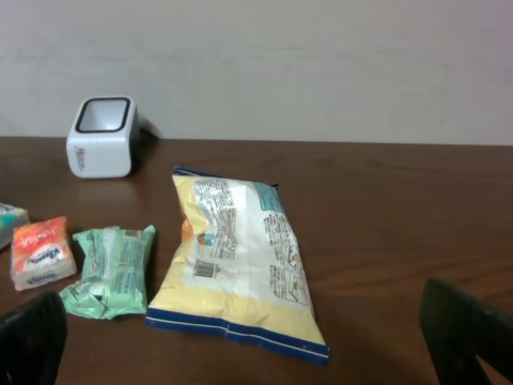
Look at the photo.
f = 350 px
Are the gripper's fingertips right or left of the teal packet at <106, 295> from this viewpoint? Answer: right
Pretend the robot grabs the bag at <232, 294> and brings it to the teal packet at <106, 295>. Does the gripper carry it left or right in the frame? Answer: left
